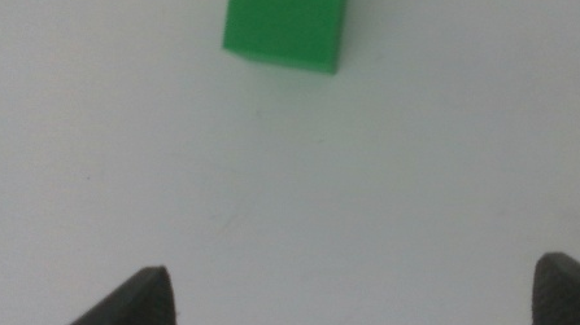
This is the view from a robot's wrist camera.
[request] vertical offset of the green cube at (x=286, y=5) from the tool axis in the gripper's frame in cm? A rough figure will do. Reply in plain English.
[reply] 4 cm up.
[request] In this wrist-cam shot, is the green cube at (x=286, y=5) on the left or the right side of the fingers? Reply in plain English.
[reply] The green cube at (x=286, y=5)? left.
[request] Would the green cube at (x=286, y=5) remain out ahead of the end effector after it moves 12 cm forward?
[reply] Yes
